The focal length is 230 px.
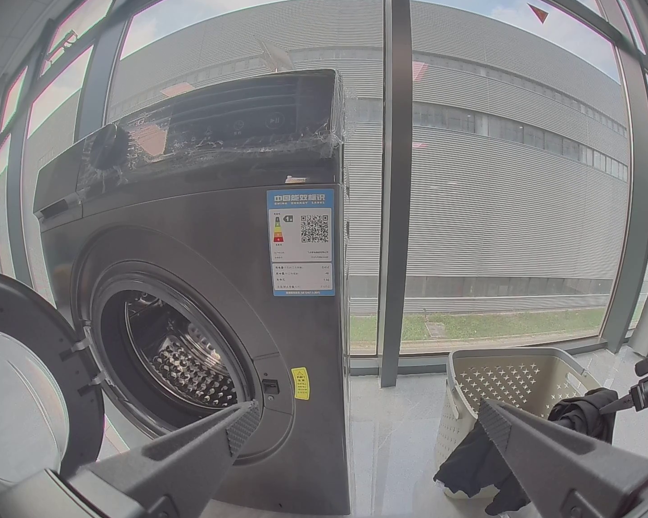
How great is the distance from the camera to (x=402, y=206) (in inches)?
27.56

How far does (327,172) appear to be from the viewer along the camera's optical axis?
8.70 inches

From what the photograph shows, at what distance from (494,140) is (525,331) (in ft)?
3.039

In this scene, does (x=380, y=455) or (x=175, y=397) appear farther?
(x=380, y=455)

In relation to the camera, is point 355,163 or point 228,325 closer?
point 228,325

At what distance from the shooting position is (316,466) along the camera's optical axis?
315 mm

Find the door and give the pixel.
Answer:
(5,382)

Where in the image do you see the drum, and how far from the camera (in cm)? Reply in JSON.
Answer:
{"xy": [179, 359], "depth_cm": 57.4}

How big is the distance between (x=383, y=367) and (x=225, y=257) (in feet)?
2.603

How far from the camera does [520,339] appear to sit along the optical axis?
87.4 centimetres

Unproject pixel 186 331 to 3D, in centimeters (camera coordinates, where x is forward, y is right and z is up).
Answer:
(64.1, -41.7, -20.6)

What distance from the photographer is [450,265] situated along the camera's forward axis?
858 mm

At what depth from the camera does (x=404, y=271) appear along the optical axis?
0.740 meters

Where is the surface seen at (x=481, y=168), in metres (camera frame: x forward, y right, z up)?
(0.754, 0.593, 0.370)

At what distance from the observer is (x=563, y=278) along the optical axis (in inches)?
30.74

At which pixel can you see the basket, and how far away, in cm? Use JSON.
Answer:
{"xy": [509, 364], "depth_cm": 47.1}

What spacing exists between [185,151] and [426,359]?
1.074m

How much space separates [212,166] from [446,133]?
2.797ft

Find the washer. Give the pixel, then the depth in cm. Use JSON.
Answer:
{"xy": [230, 238], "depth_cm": 24.5}

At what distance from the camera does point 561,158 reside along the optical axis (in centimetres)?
67.1

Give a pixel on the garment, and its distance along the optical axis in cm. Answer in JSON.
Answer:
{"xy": [472, 467], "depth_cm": 27.2}

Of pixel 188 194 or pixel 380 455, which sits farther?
pixel 380 455
